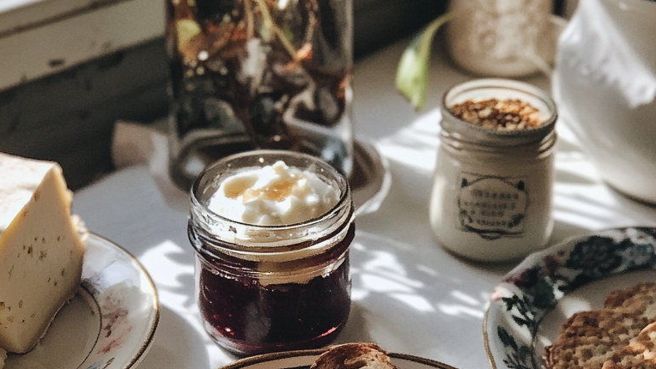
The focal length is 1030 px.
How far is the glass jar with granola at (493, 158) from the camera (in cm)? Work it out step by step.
Edge pixels: (493, 77), (493, 261)
Physical size ≈ 9.7 cm
Apparent size = 261 − 77 = 184 px
Distance = focal length × physical size ÷ apparent size = 1030 × 9.7 ÷ 184 = 54.3 cm
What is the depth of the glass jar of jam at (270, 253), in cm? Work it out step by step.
Edge pixels: (270, 150), (270, 352)
Physical size ≈ 9.4 cm
Apparent size = 352 − 150 = 202 px
Distance = focal length × physical size ÷ apparent size = 1030 × 9.4 ÷ 202 = 47.9 cm
